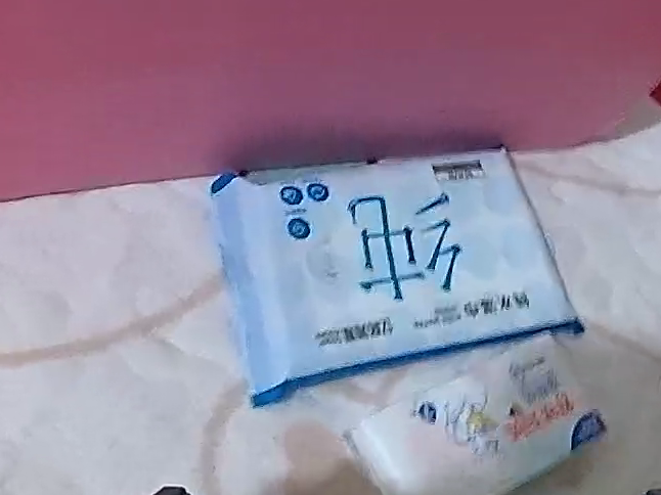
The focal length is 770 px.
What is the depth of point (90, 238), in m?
0.26
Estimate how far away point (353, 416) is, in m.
0.26
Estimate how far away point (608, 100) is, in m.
0.30
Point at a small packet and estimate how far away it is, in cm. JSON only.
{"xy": [461, 444], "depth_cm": 24.6}
